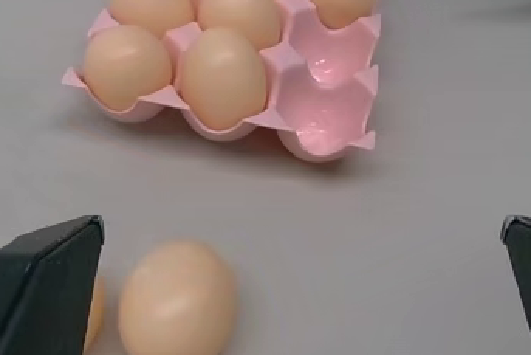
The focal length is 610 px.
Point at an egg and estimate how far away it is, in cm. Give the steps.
Pixel: (178, 306)
Edges: (119, 304), (235, 313)
Size in pixels = sqrt((235 - 119)^2 + (313 - 304)^2) = 116 px
Actual size: about 3.7 cm
Depth = focal length * actual size / size in pixels = 610 * 3.7 / 116 = 19.5 cm
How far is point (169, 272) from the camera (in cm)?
18.7
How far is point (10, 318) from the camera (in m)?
0.068
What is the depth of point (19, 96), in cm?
27.8
